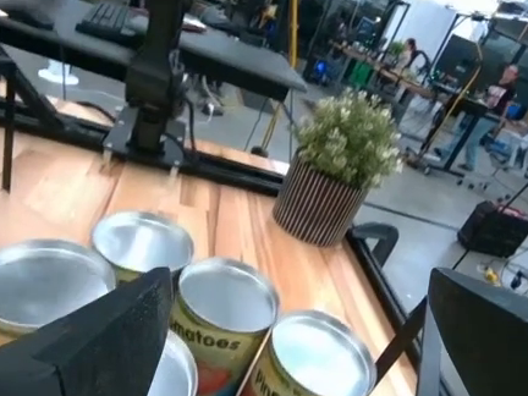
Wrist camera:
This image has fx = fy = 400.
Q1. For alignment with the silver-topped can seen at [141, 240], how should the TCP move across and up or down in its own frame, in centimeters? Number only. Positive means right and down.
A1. -9.8, 5.5

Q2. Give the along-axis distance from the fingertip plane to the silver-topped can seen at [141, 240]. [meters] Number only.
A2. 0.148

